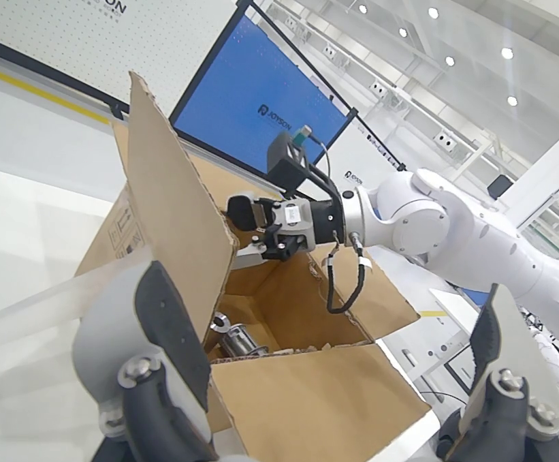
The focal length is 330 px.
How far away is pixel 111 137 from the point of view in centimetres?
219.4

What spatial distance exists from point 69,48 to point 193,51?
2.306 ft

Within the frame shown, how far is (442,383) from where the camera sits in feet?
7.64

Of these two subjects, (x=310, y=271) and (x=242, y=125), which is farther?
(x=242, y=125)

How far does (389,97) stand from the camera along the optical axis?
671.4 cm

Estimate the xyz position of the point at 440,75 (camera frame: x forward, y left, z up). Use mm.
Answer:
(6705, -3331, 3277)

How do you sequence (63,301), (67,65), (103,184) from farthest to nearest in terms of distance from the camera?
(67,65), (103,184), (63,301)

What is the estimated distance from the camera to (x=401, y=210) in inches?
14.98

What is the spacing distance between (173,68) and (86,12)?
53.8cm

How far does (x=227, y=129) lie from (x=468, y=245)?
2.68m

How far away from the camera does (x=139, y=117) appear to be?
311 mm

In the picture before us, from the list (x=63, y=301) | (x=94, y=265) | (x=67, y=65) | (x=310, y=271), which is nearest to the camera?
(x=63, y=301)

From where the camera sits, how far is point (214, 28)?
91.70 inches

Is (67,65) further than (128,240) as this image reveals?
Yes

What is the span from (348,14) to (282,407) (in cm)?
878.2

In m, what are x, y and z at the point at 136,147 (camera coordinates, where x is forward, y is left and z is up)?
(0.326, 0.130, 0.075)

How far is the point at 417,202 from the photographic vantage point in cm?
37.6

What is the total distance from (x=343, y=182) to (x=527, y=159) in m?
4.46

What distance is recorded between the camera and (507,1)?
18.600 ft

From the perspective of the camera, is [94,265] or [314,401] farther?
[94,265]

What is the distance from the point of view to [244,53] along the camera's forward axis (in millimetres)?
2502

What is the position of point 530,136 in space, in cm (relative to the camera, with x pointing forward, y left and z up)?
(575.2, -477.2, 186.7)

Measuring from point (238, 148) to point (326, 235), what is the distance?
2707 mm
